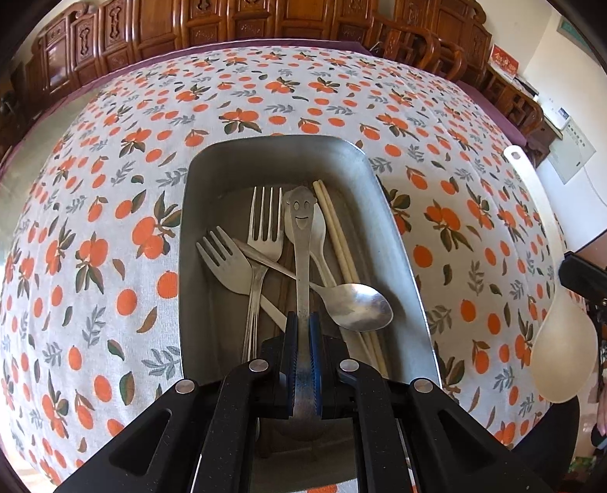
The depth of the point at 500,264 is 7.9 in.
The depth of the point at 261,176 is 7.3 in.
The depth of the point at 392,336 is 5.5 in.
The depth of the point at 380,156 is 9.6 in.
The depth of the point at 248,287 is 6.2 in.
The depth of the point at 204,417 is 2.3 in.
